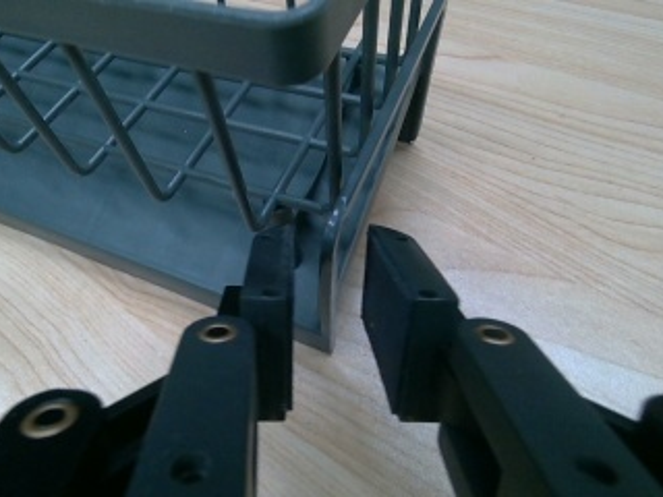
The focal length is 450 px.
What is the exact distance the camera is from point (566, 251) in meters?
0.153

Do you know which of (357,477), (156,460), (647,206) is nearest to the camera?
(156,460)

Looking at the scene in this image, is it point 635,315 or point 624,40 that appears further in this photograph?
point 624,40

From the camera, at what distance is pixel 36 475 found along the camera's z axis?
0.155 feet

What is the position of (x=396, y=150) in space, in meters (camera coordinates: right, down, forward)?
(0.025, -0.039, 0.179)

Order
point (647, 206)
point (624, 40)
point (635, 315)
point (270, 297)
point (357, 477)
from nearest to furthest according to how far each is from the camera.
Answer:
1. point (270, 297)
2. point (357, 477)
3. point (635, 315)
4. point (647, 206)
5. point (624, 40)

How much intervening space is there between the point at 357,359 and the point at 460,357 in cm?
6.8

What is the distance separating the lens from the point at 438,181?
0.559ft

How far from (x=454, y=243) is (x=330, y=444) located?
76 millimetres

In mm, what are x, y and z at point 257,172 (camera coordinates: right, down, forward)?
(-24, -25, 146)

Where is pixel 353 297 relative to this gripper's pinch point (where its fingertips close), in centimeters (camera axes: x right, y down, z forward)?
(0.7, 0.8, 2.5)

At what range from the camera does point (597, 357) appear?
5.31 inches

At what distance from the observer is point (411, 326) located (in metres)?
0.076

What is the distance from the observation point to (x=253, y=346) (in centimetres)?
6.7

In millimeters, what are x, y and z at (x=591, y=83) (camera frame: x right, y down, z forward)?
(108, -69, 196)

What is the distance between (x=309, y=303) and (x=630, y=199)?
122mm

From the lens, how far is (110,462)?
58mm

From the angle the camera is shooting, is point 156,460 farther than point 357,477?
No

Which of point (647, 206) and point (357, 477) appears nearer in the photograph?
point (357, 477)

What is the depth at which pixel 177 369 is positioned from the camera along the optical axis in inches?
2.37

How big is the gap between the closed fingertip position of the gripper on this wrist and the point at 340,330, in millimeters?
33

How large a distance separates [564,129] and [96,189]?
17.8 centimetres

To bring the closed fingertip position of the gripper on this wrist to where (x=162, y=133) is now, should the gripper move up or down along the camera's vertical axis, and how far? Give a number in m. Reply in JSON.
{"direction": "up", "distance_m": 0.049}

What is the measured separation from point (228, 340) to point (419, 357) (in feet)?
0.107

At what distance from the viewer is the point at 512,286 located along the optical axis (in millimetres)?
147

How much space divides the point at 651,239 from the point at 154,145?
171 mm

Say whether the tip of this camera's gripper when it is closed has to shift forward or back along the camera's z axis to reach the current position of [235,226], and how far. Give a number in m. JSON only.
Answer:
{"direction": "forward", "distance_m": 0.023}
